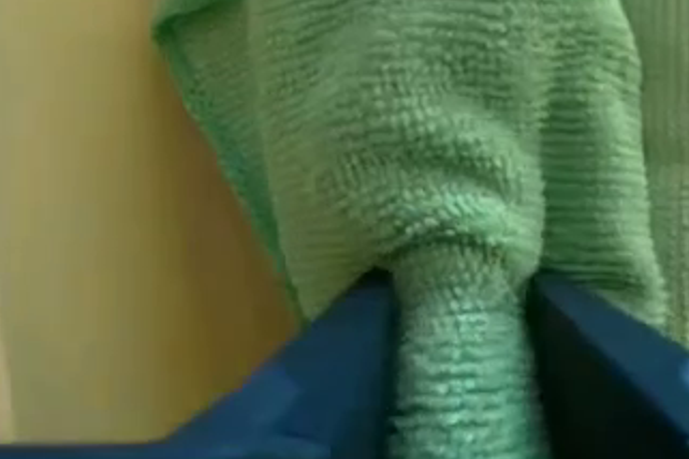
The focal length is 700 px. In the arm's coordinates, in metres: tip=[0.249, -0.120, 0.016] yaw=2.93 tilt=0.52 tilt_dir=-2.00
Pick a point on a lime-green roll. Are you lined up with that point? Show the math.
Lime-green roll: pixel (458, 275)
Going straight down, the gripper lands at: (461, 298)
Offset right in the image ≈ -0.005 m
Offset up in the image ≈ 0.004 m
Image right, in the arm's axes = (cos(yaw), sin(yaw)) = (cos(2.93), sin(2.93)) = (-0.978, 0.210)
Image up, in the arm's axes = (-sin(yaw), cos(yaw)) = (-0.210, -0.978)
Move = offset right × image right + offset up × image up = -0.005 × (-0.978, 0.210) + 0.004 × (-0.210, -0.978) = (0.004, -0.005) m
Goal = tip + move = (0.249, -0.120) + (0.004, -0.005) = (0.253, -0.125) m
Distance to move = √(0.004² + (-0.005)²) = 0.006 m
Lined up (within 0.02 m)? 0.006 < 0.02, so yes
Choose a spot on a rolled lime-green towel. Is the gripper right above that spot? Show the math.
Rolled lime-green towel: pixel (432, 73)
Going straight down, the gripper lands at: (461, 298)
Offset right in the image ≈ -0.007 m
Offset up in the image ≈ 0.031 m
Image right, in the arm's axes = (cos(yaw), sin(yaw)) = (cos(2.93), sin(2.93)) = (-0.978, 0.210)
Image up, in the arm's axes = (-sin(yaw), cos(yaw)) = (-0.210, -0.978)
Move = offset right × image right + offset up × image up = -0.007 × (-0.978, 0.210) + 0.031 × (-0.210, -0.978) = (0.000, -0.032) m
Goal = tip + move = (0.249, -0.120) + (0.000, -0.032) = (0.249, -0.152) m
Distance to move = √(0.000² + (-0.032)²) = 0.032 m
Lined up (within 0.02 m)? 0.032 ≥ 0.02, so no
